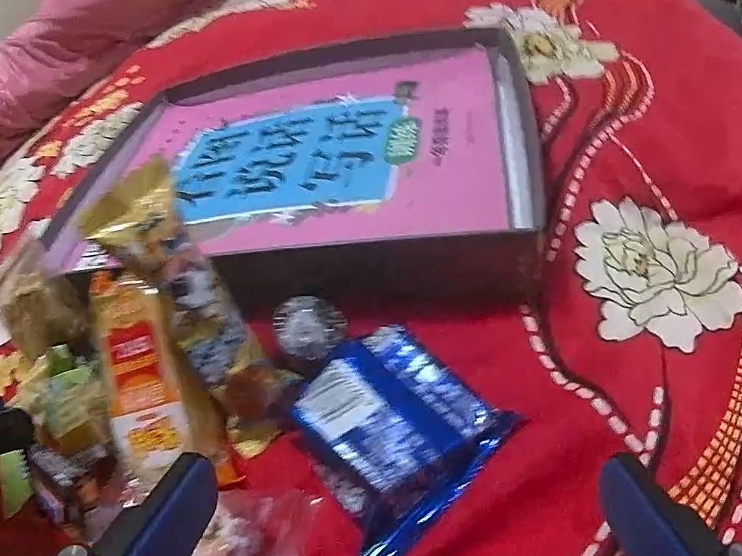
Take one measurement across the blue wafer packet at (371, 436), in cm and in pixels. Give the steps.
Real size ≈ 6.2 cm
Edge pixels: (306, 385), (452, 501)
Apparent size = √((452 - 306)² + (501 - 385)²) = 186 px
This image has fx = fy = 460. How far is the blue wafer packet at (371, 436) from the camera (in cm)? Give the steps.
Depth = focal length · real size / apparent size = 460 · 6.2 / 186 = 15.3 cm
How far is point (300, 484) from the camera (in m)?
0.161
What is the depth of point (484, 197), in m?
0.217
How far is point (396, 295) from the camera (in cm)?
19.2
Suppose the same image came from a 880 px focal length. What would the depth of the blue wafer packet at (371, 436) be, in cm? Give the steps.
Depth = focal length · real size / apparent size = 880 · 6.2 / 186 = 29.3 cm
